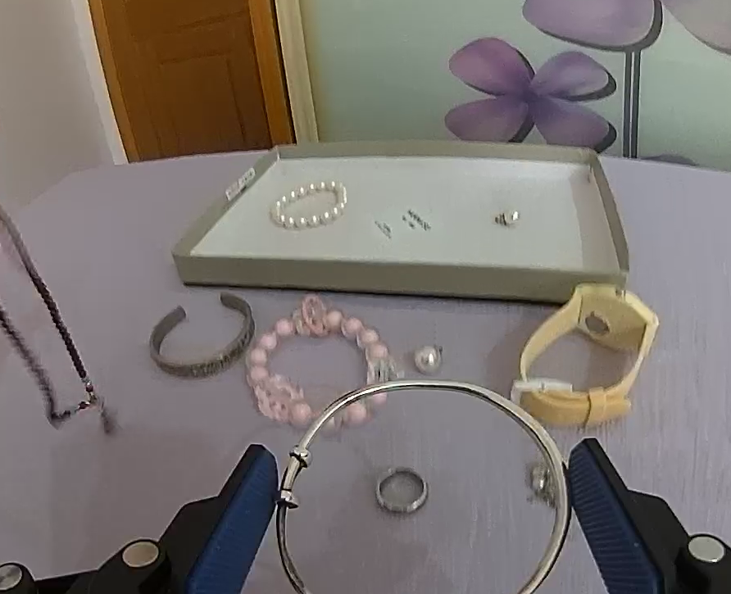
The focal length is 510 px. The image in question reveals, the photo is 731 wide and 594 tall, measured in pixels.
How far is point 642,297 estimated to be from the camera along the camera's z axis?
27.7 centimetres

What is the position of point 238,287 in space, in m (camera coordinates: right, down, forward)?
(-0.087, -0.007, 0.338)

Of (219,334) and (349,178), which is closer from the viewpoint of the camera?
(219,334)

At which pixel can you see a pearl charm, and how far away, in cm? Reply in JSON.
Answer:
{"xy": [428, 360], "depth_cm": 25.2}

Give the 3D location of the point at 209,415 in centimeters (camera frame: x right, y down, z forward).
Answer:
(-8.3, 6.1, 25.0)

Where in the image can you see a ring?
(401, 491)

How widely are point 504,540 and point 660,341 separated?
149 millimetres

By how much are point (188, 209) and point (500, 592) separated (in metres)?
0.41

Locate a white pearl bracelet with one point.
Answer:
(309, 204)

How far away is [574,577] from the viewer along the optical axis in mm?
157

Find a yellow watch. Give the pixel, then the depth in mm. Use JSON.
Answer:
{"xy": [590, 353], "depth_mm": 247}

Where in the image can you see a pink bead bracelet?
(311, 369)

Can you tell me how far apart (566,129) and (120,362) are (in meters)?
0.74

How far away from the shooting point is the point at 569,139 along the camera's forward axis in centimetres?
75.9

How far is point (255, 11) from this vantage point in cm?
73.3

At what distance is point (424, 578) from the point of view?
6.65 inches

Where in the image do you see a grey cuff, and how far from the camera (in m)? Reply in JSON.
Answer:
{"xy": [201, 345], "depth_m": 0.296}

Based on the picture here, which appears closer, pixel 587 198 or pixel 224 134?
pixel 587 198

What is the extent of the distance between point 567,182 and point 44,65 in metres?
1.79

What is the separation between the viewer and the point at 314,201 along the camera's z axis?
1.377 feet

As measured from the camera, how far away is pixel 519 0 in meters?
0.64

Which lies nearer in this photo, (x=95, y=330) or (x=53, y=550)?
(x=53, y=550)

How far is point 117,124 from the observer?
1.70 meters
